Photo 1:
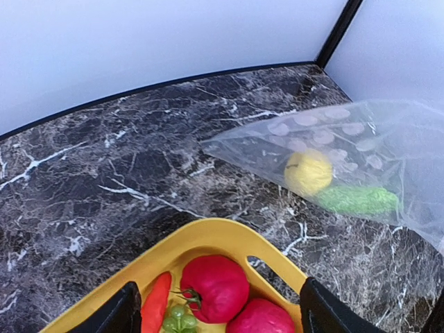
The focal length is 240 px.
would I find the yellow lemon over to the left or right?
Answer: right
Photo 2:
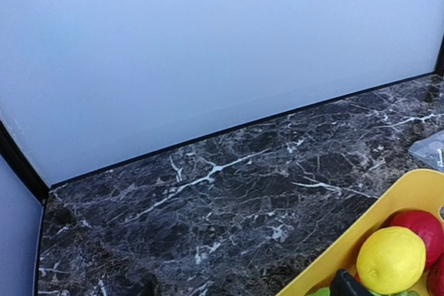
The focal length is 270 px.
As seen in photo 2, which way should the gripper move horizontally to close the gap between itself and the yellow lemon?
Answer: right
